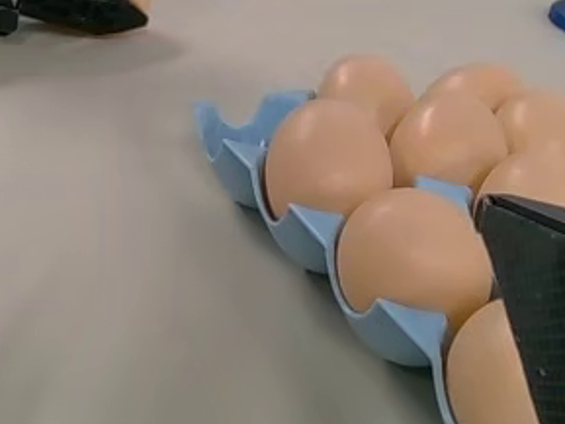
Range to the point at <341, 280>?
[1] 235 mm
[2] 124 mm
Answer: 1
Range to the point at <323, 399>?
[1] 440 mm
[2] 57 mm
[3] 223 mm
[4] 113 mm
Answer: 3
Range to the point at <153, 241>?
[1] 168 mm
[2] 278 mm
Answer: 2
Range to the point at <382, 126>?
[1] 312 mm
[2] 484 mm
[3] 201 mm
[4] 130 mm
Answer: 1
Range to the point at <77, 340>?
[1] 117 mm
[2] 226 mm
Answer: 2
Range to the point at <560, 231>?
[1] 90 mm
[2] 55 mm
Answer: 1
